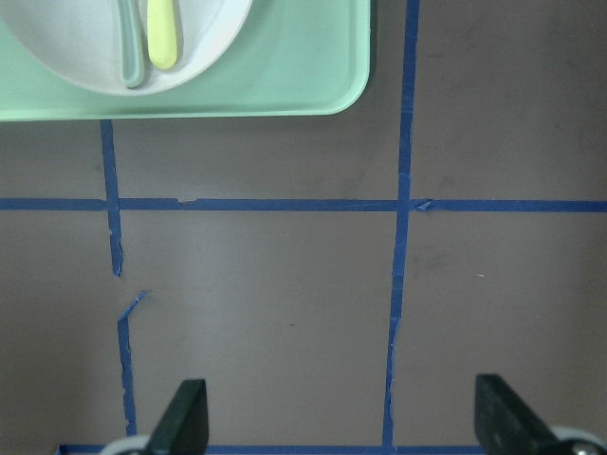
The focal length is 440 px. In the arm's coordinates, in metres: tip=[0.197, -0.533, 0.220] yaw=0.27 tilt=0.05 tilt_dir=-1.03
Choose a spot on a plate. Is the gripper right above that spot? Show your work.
Plate: pixel (70, 35)
Spot straight below the gripper: (318, 257)
Offset right in the picture ≈ -0.186 m
Offset up in the picture ≈ 0.183 m
Picture right, in the arm's axes = (cos(yaw), sin(yaw)) = (cos(0.27), sin(0.27)) = (0.964, 0.267)
Picture up, in the arm's axes = (-sin(yaw), cos(yaw)) = (-0.267, 0.964)
Move = offset right * picture right + offset up * picture up = -0.186 * (0.964, 0.267) + 0.183 * (-0.267, 0.964) = (-0.228, 0.127) m
New position = tip + move = (0.197, -0.533) + (-0.228, 0.127) = (-0.031, -0.406) m
Distance to move = sqrt((-0.228)^2 + 0.127^2) = 0.261 m
Lined up (within 0.02 m)? 0.261 >= 0.02, so no
